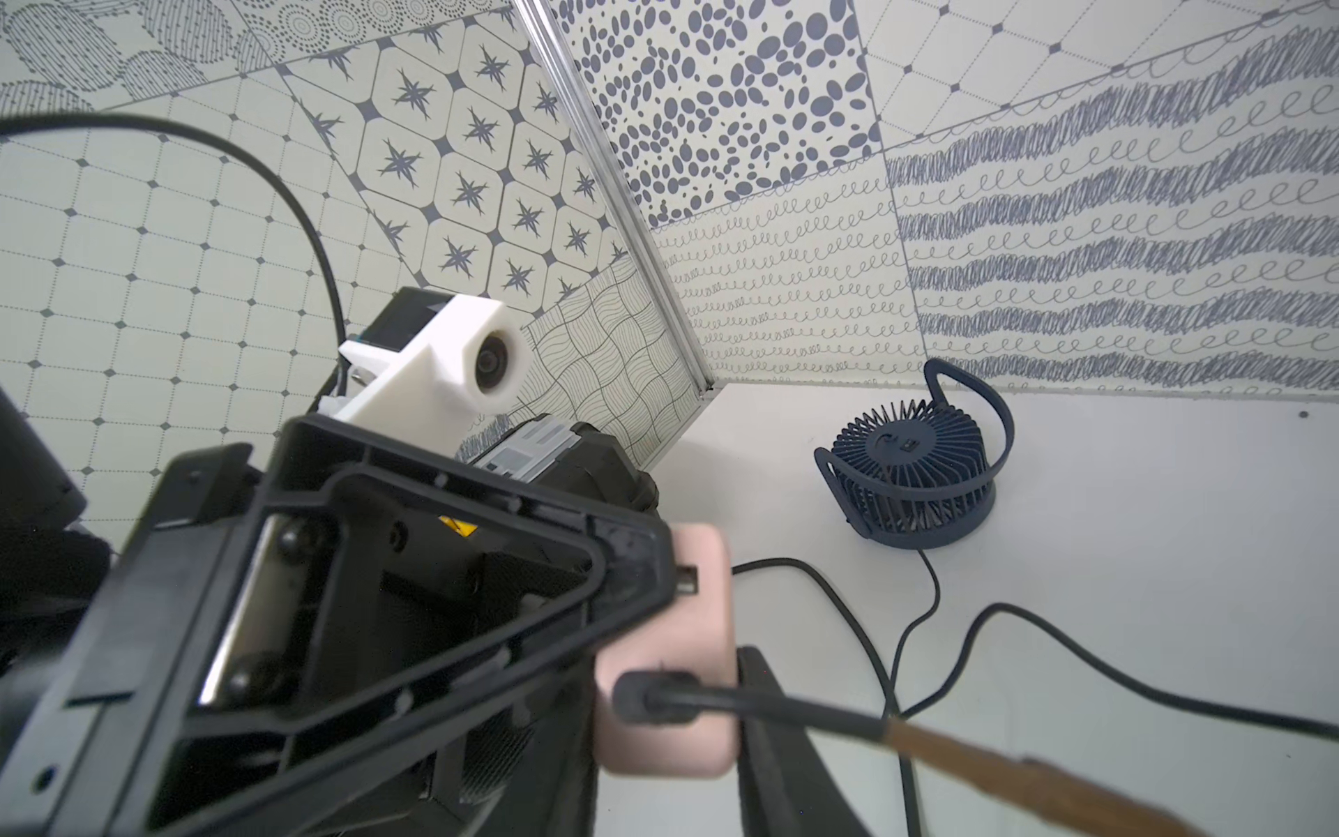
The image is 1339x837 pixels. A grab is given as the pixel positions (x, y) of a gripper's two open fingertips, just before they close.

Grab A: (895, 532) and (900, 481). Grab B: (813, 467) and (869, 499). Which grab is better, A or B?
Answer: A

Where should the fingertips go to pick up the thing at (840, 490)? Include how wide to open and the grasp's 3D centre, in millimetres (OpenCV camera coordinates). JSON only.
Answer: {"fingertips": [[801, 490], [879, 472]], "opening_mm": 70, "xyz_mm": [162, 62, 433]}

